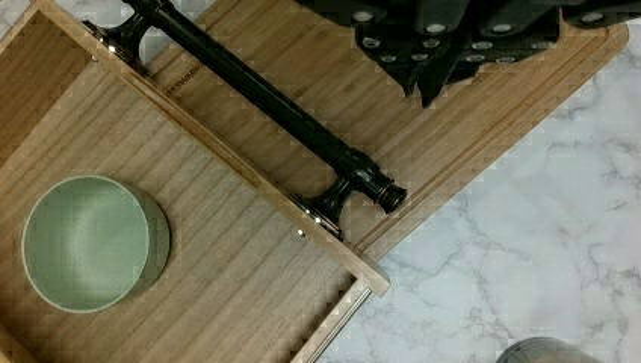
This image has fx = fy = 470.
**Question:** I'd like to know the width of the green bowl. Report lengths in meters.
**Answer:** 0.120

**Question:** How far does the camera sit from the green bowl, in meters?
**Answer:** 0.424

